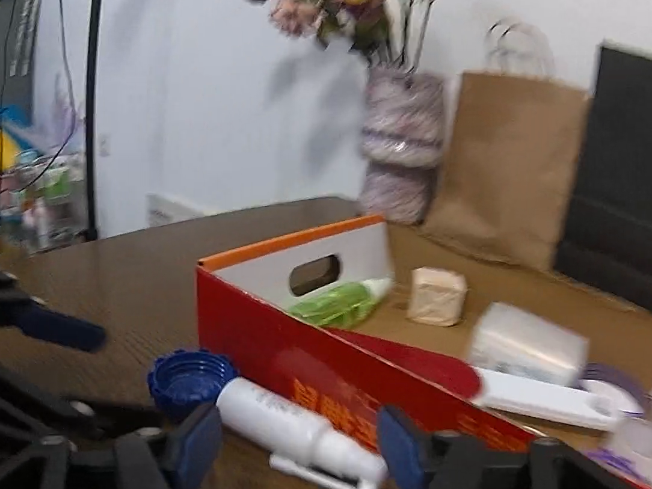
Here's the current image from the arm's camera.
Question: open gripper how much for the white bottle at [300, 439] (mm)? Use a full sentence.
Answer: The width across the white bottle at [300, 439] works out to 35 millimeters.

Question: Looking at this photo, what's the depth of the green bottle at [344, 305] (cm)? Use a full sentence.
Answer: The z-distance from the camera to the green bottle at [344, 305] is 36 centimeters.

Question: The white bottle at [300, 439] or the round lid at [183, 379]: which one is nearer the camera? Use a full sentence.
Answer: For the white bottle at [300, 439] versus the round lid at [183, 379], closer to the camera is the white bottle.

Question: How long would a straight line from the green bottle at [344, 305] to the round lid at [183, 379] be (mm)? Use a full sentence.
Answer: The actual distance between the green bottle at [344, 305] and the round lid at [183, 379] is close to 150 millimeters.

